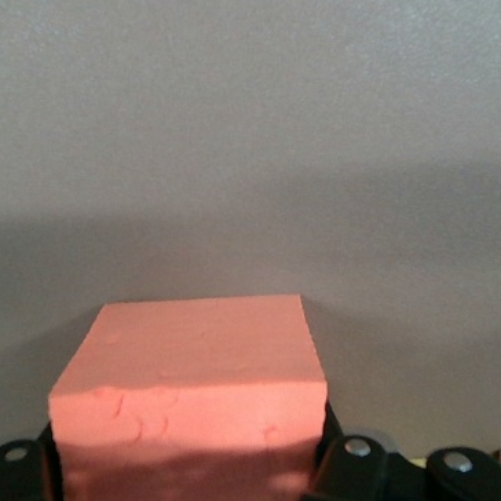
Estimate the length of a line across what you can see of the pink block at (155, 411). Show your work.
Actual span ≈ 6.0 cm
Opposite edges: (50, 411), (324, 411)
Span in the image = 324 - 50 = 274 px
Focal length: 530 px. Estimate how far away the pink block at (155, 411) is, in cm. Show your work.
Distance = focal length × actual span / span in the image = 530 × 6.0 / 274 = 11.6 cm
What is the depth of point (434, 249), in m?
0.168
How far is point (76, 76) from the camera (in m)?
0.161
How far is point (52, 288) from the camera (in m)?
0.170
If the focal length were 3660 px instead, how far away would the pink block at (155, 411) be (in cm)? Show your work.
Distance = focal length × actual span / span in the image = 3660 × 6.0 / 274 = 80.1 cm
